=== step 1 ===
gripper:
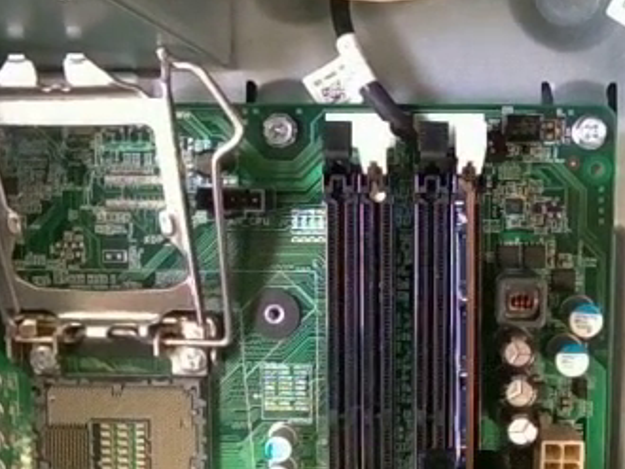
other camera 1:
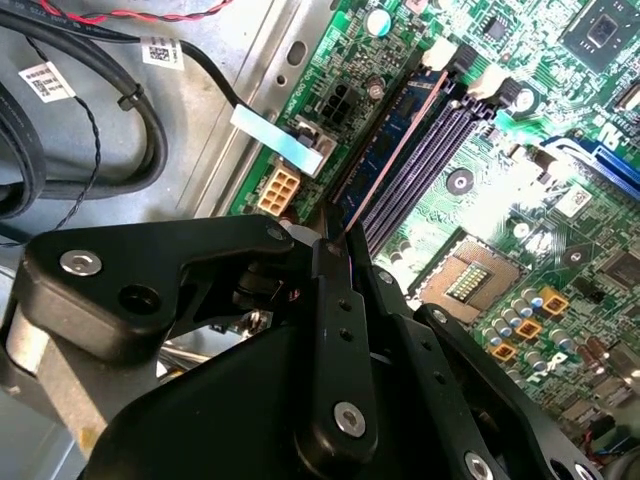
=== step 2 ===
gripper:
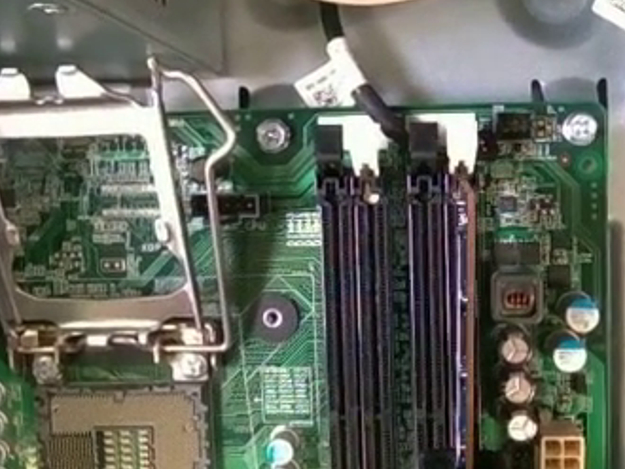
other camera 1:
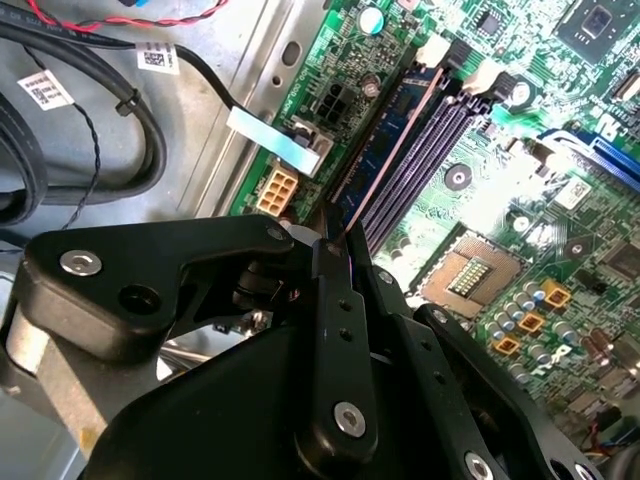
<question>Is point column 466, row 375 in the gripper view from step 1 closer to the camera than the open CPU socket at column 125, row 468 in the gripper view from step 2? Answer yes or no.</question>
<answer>Yes.</answer>
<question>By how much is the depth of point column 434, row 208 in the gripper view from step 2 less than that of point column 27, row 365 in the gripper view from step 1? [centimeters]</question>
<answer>2.7 cm.</answer>
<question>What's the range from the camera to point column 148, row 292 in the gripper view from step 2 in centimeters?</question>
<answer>18.7 cm.</answer>
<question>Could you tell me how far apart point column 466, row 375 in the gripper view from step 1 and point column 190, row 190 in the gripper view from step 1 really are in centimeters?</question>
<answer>7.6 cm.</answer>
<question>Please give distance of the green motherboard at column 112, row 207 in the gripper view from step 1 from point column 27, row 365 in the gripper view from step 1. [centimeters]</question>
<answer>4.4 cm.</answer>
